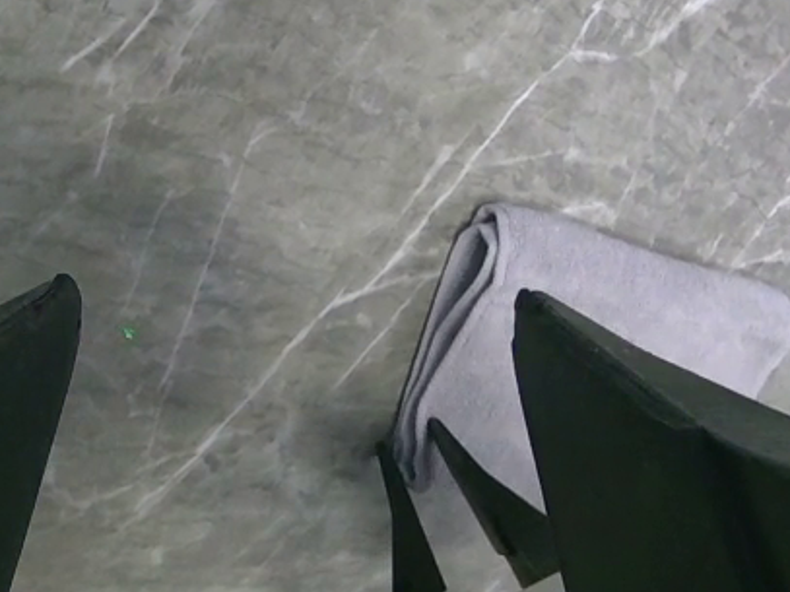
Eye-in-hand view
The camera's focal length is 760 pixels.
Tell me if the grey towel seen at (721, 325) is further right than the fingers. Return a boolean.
true

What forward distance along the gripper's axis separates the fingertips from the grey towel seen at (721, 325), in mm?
Roughly 135 millimeters.

